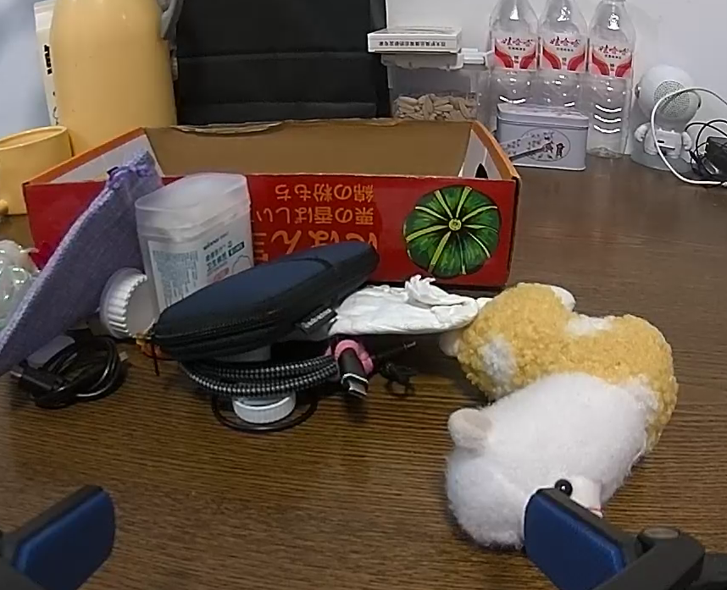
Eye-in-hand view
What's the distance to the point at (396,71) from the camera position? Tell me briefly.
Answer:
The estimated depth of the point at (396,71) from the camera is 0.698 m.
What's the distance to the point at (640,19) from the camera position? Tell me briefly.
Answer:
The estimated depth of the point at (640,19) from the camera is 0.723 m.
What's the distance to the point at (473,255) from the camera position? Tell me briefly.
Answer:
The estimated depth of the point at (473,255) from the camera is 0.389 m.
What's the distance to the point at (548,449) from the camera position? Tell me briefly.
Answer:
The estimated depth of the point at (548,449) from the camera is 0.199 m.
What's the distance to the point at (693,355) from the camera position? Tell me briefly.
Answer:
The estimated depth of the point at (693,355) from the camera is 0.333 m.
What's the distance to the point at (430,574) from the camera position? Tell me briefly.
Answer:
The estimated depth of the point at (430,574) from the camera is 0.204 m.
